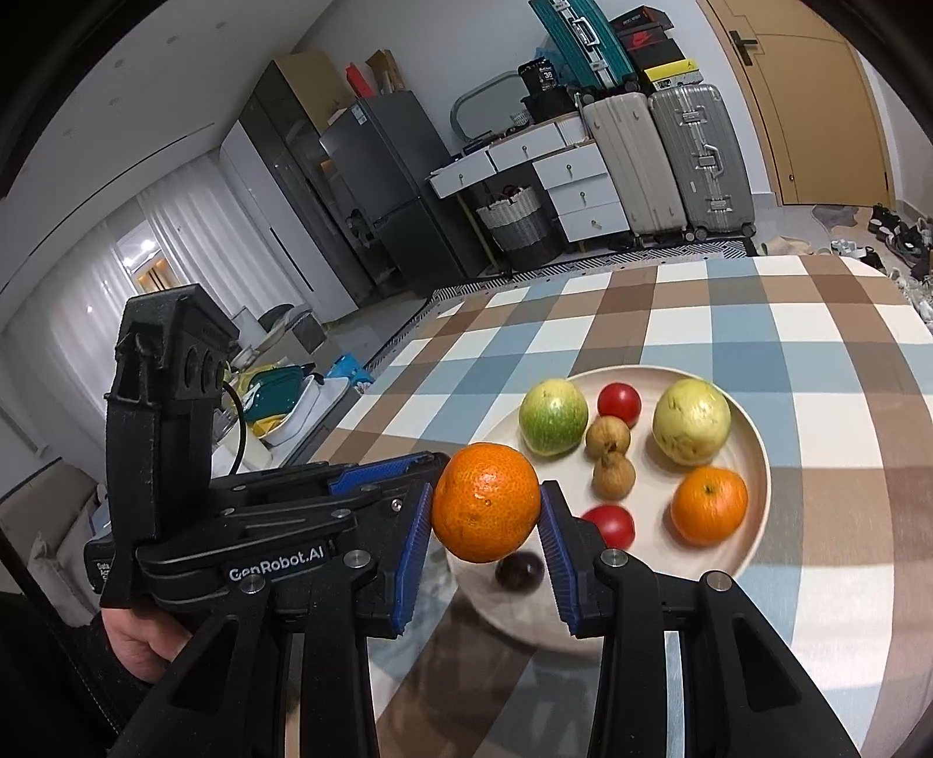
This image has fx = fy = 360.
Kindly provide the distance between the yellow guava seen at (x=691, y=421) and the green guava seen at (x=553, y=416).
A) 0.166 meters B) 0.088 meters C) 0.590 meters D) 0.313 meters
B) 0.088 meters

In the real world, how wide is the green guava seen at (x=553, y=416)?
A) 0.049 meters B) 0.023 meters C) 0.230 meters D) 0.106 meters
A) 0.049 meters

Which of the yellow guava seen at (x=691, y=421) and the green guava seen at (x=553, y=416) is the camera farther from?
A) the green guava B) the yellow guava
A) the green guava

